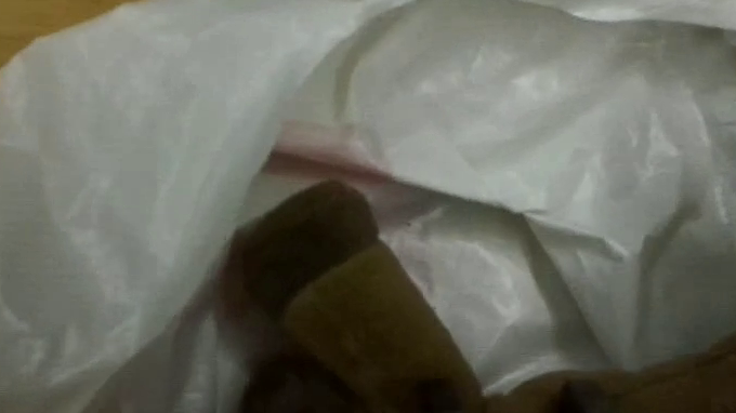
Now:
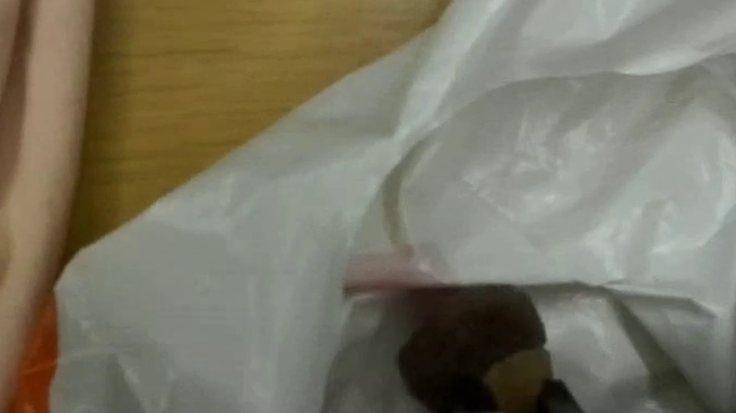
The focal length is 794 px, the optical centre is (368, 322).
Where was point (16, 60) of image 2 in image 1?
out of view
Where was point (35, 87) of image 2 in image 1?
out of view
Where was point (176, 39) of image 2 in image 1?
out of view
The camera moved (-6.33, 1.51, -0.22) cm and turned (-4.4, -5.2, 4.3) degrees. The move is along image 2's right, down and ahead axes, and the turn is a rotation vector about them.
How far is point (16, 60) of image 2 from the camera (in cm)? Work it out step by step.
Same point in image 1: out of view, so can't triangulate
Estimated depth ≈ 16.8 cm
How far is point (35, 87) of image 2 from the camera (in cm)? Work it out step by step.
Same point in image 1: out of view, so can't triangulate
Estimated depth ≈ 16.9 cm
